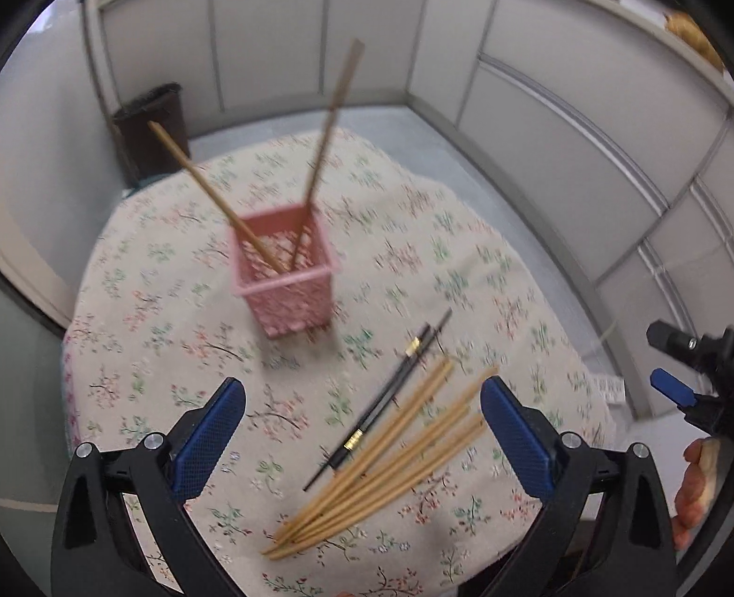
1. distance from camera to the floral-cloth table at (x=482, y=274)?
The floral-cloth table at (x=482, y=274) appears at a camera distance of 0.336 meters.
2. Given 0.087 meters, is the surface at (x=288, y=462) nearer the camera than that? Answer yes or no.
no
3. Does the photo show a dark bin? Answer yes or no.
yes
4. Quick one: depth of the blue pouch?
This image doesn't seem to have a blue pouch in it.
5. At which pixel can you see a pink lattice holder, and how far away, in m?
(x=289, y=279), 0.192 meters
